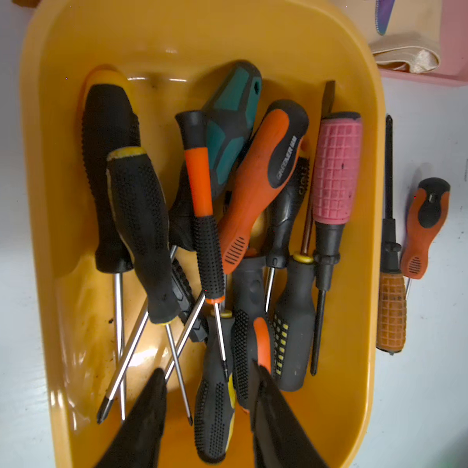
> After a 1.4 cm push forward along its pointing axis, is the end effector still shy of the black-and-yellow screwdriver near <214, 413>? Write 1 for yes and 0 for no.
1
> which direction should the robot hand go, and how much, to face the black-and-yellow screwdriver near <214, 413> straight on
0.4 cm right, 7.2 cm down.
